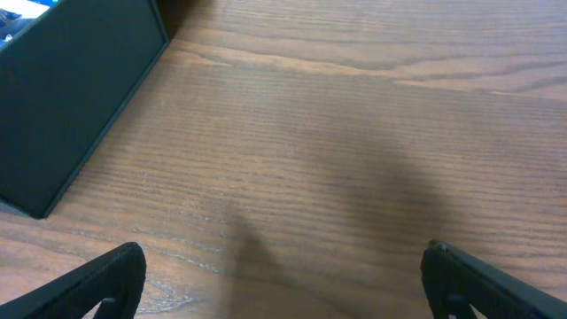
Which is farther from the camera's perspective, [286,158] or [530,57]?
[530,57]

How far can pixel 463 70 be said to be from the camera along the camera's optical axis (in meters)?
0.24

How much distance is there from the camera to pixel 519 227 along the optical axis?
0.17m

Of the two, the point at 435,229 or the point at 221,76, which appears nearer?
the point at 435,229

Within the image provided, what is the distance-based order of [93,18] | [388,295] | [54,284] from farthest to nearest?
[93,18]
[388,295]
[54,284]

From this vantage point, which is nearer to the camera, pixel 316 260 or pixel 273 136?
pixel 316 260

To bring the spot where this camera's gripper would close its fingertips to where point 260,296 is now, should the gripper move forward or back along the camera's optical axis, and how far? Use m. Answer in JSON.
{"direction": "forward", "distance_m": 0.052}

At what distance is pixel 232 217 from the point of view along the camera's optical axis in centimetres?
17.0

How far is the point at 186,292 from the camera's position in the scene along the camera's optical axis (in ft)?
0.48

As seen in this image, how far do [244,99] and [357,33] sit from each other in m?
0.14

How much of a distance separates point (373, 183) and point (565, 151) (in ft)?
0.46

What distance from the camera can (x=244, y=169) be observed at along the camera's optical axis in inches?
7.41

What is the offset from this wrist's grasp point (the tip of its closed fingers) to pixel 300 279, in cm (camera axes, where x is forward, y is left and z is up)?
(5.6, -1.1, -2.9)

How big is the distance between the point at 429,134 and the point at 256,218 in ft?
0.45

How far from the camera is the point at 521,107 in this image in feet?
0.72

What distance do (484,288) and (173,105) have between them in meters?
0.21

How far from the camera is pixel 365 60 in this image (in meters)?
0.25

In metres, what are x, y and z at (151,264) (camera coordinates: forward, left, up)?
(0.155, 0.070, -0.058)

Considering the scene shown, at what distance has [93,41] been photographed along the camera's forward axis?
17.8 centimetres

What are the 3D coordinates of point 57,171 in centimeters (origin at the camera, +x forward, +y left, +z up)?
(17.1, 13.5, -0.8)

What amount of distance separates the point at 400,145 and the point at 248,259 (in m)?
0.13

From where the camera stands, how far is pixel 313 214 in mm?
171

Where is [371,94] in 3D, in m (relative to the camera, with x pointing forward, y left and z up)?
(0.228, -0.072, 0.051)

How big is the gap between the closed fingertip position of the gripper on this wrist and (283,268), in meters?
0.06

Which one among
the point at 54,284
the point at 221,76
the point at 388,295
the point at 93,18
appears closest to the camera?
the point at 54,284

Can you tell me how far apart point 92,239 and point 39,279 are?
1.15 inches

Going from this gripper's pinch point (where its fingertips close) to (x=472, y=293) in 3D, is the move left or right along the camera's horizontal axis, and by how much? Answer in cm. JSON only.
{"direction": "right", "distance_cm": 4.8}
